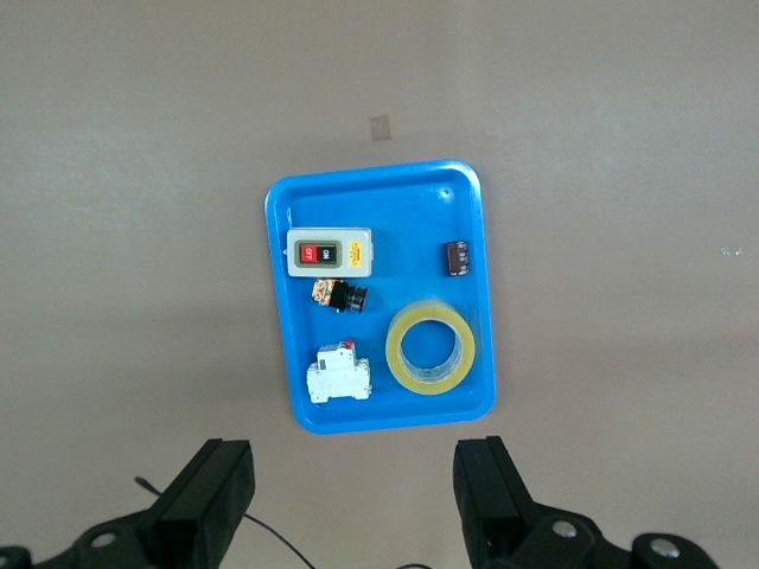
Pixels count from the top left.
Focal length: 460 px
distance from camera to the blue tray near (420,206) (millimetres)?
583 mm.
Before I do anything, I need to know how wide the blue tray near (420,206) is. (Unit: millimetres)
260 mm.
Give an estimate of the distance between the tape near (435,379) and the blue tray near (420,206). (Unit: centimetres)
21.9 cm.
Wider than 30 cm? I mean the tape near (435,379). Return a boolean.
False
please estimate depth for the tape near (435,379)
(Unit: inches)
22.8 in.
